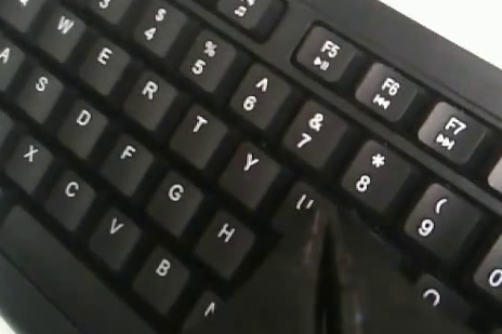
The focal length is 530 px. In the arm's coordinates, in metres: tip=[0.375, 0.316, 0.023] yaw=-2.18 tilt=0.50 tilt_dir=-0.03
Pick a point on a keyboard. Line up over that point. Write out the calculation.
Keyboard: at (188, 91)
Going straight down, the gripper lands at: (341, 262)
Offset right in the picture ≈ -0.048 m
Offset up in the picture ≈ 0.044 m
Picture right, in the arm's axes = (cos(yaw), sin(yaw)) = (cos(-2.18), sin(-2.18)) = (-0.572, -0.820)
Picture up, in the arm's axes = (-sin(yaw), cos(yaw)) = (0.820, -0.572)
Move = offset right · picture right + offset up · picture up = -0.048 · (-0.572, -0.820) + 0.044 · (0.820, -0.572) = (0.064, 0.014) m
Target = tip + move = (0.375, 0.316) + (0.064, 0.014) = (0.439, 0.330) m
Distance to move = √(0.064² + 0.014²) = 0.066 m
Lined up already (within 0.02 m)? 0.066 ≥ 0.02, so no
